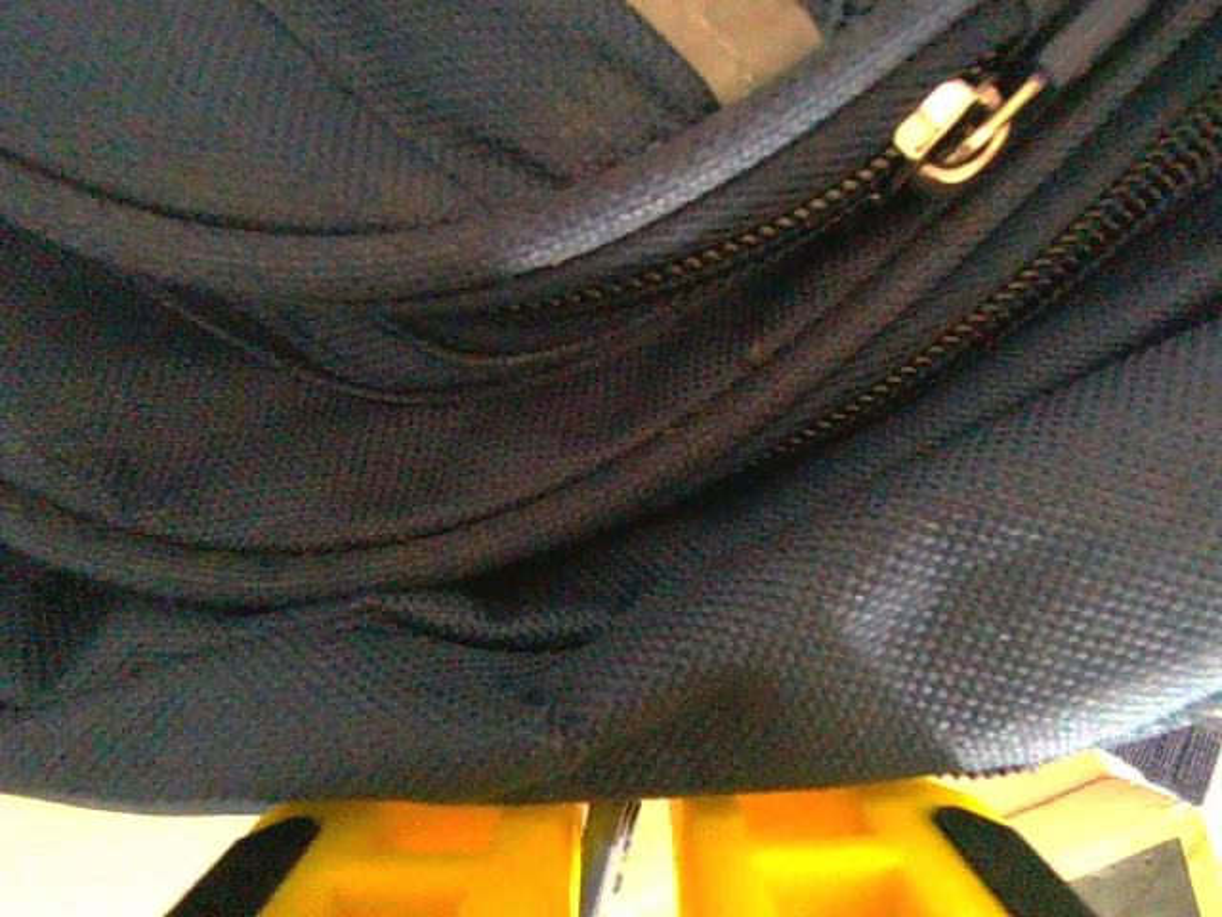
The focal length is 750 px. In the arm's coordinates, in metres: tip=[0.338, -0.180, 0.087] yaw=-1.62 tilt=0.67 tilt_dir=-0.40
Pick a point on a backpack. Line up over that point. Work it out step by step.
Backpack: at (537, 400)
Where the gripper would land: (626, 732)
Offset right in the picture ≈ -0.012 m
Offset up in the picture ≈ 0.039 m
Picture right, in the arm's axes = (cos(yaw), sin(yaw)) = (cos(-1.62), sin(-1.62)) = (-0.049, -0.999)
Picture up, in the arm's axes = (-sin(yaw), cos(yaw)) = (0.999, -0.049)
Move = offset right × picture right + offset up × picture up = -0.012 × (-0.049, -0.999) + 0.039 × (0.999, -0.049) = (0.040, 0.010) m
Target = tip + move = (0.338, -0.180) + (0.040, 0.010) = (0.378, -0.170) m
Length of the move = √(0.040² + 0.010²) = 0.041 m
Lined up to begin with (within 0.02 m)? 0.041 ≥ 0.02, so no
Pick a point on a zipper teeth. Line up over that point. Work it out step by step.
Zipper teeth: at (1186, 157)
Where the gripper would land: (626, 732)
Offset right in the picture ≈ 0.044 m
Offset up in the picture ≈ 0.057 m
Picture right, in the arm's axes = (cos(yaw), sin(yaw)) = (cos(-1.62), sin(-1.62)) = (-0.049, -0.999)
Picture up, in the arm's axes = (-sin(yaw), cos(yaw)) = (0.999, -0.049)
Move = offset right × picture right + offset up × picture up = 0.044 × (-0.049, -0.999) + 0.057 × (0.999, -0.049) = (0.055, -0.047) m
Target = tip + move = (0.338, -0.180) + (0.055, -0.047) = (0.393, -0.227) m
Length of the move = √(0.055² + (-0.047)²) = 0.072 m
Lined up to begin with (within 0.02 m)? 0.072 ≥ 0.02, so no
